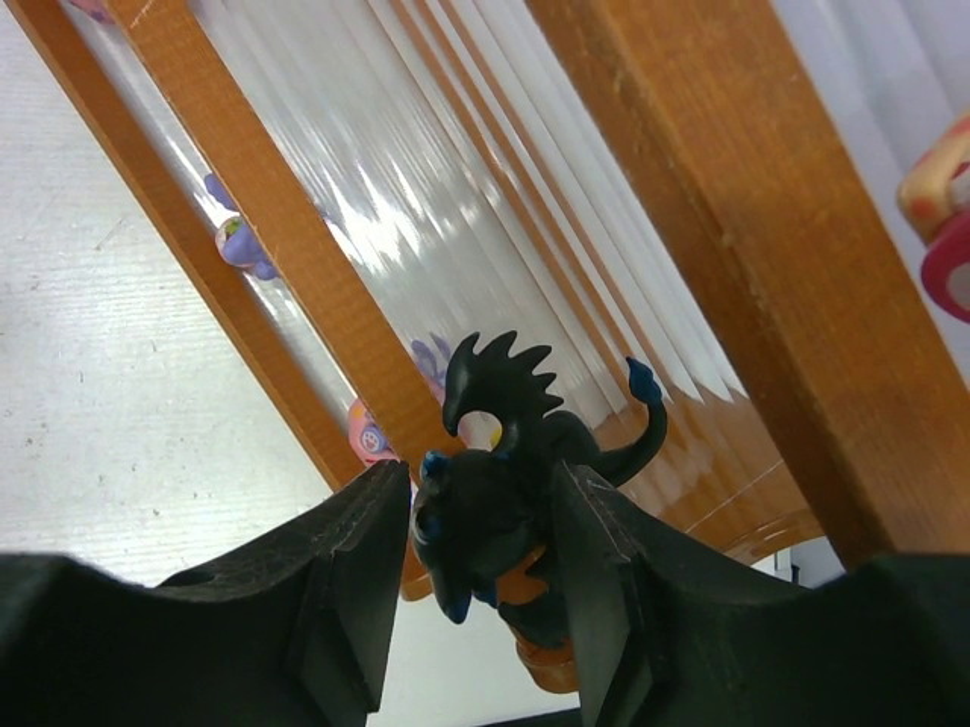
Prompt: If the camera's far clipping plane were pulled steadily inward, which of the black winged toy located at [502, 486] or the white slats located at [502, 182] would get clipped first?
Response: the white slats

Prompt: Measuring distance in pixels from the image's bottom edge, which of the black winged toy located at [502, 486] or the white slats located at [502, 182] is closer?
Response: the black winged toy

